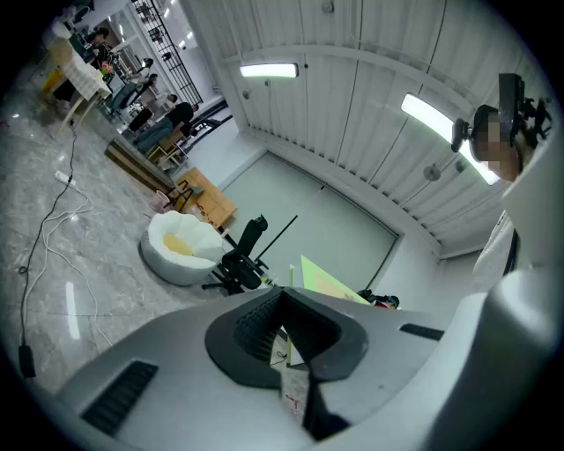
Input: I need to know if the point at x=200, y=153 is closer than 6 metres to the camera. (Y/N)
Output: Y
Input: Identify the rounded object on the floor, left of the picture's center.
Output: It is a puffy white seat, like a beanbag, with a yellowish middle.
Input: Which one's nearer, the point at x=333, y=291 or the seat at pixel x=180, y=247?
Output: The point at x=333, y=291 is nearer the lens.
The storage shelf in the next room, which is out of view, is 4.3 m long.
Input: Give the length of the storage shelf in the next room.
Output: 4.3 m
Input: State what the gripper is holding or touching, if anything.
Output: Nothing that can be clearly seen.
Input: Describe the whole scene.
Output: A tilted wide-angle view shows a bright indoor room with a shiny grey floor and a white ribbed ceiling with lights. Several people are gathered around tables at the upper left, and a person wearing equipment on their head is at the right. Chairs, wooden furniture and cables are spread around the room, with the pale body of the gripper in the foreground.
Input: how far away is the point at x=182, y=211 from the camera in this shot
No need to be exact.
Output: That's 2.2 metres.
